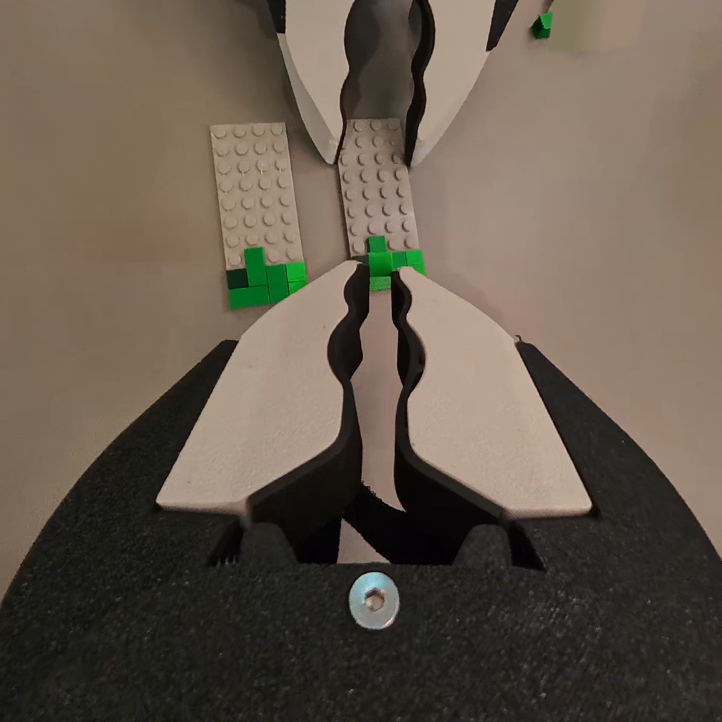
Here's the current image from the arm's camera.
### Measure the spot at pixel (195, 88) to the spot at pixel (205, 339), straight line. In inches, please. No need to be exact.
4

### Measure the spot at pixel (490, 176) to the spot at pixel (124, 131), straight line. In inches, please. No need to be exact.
7

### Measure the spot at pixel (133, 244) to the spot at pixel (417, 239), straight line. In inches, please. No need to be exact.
5

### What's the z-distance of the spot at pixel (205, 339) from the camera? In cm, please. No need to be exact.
18

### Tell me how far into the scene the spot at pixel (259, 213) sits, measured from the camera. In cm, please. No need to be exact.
18

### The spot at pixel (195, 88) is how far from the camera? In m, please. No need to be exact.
0.18

